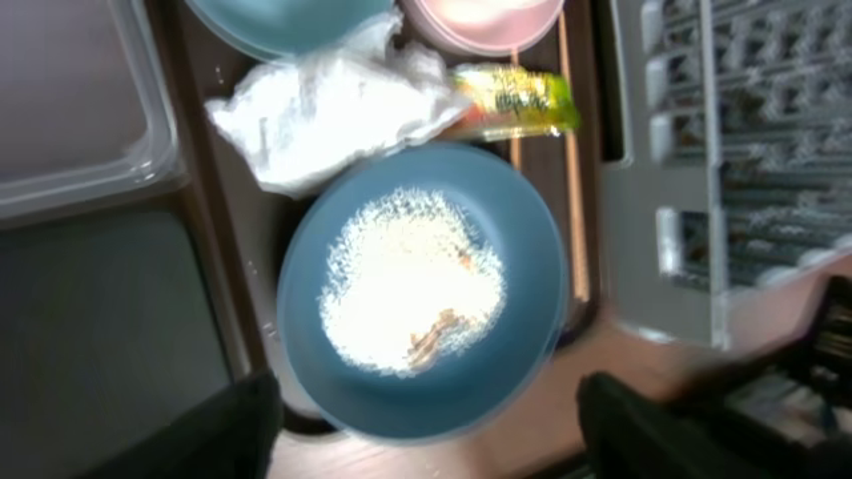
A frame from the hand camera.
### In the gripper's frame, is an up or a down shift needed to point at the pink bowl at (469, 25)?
up

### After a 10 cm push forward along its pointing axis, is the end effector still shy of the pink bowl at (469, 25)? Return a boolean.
True

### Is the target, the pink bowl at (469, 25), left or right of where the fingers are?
right

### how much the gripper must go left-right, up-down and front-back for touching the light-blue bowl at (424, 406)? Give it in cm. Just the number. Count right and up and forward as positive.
-0.4, -18.0, 16.3

